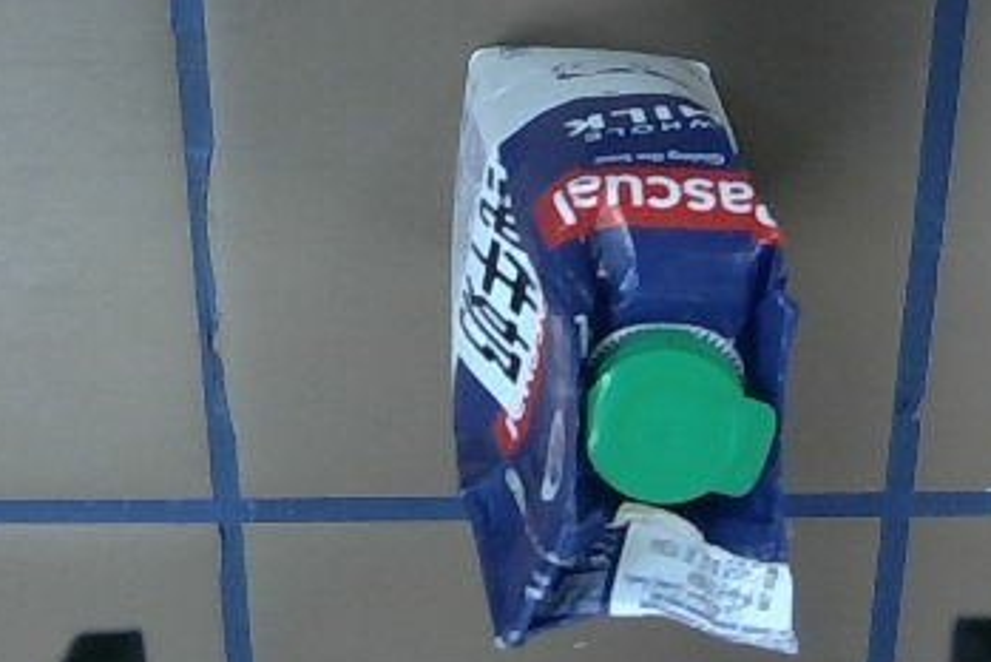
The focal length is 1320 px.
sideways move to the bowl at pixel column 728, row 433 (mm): not in this picture
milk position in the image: column 626, row 348
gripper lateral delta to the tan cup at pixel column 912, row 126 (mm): can't see any tan cup
